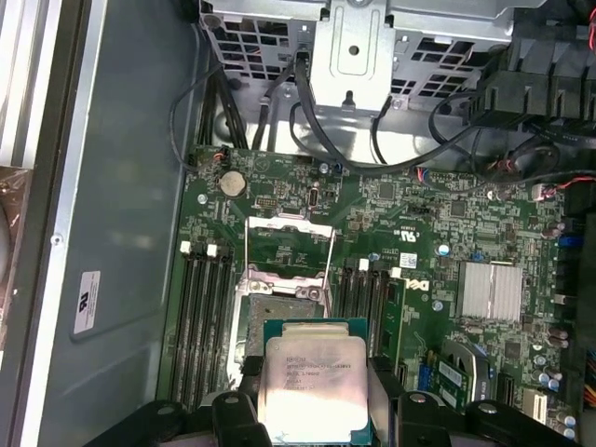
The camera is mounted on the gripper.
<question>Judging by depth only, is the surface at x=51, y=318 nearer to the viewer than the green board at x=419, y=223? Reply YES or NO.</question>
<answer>YES</answer>
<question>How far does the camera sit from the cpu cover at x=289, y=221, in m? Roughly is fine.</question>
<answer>Looking through the camera, the cpu cover at x=289, y=221 is about 0.25m away.</answer>
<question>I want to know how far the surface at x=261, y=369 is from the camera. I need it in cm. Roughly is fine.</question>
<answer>From the lens, the surface at x=261, y=369 is about 15cm away.</answer>
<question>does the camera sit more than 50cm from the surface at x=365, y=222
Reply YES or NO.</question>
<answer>NO</answer>
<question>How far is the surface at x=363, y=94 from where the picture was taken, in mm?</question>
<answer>From the lens, the surface at x=363, y=94 is about 218mm away.</answer>
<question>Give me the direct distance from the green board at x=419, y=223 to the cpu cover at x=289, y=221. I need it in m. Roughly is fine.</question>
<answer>The green board at x=419, y=223 and the cpu cover at x=289, y=221 sit about 0.11m from each other.</answer>
